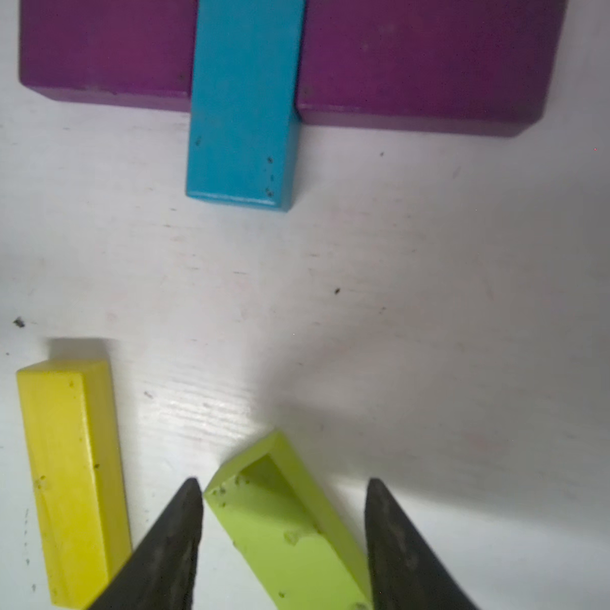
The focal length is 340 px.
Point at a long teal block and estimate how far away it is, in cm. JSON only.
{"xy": [248, 32], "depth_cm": 9.3}
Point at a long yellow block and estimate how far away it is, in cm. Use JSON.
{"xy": [65, 388], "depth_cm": 11.9}
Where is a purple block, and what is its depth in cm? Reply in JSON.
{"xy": [102, 52], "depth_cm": 10.2}
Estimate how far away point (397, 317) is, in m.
0.107
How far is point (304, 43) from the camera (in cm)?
9.1
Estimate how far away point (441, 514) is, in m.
0.113
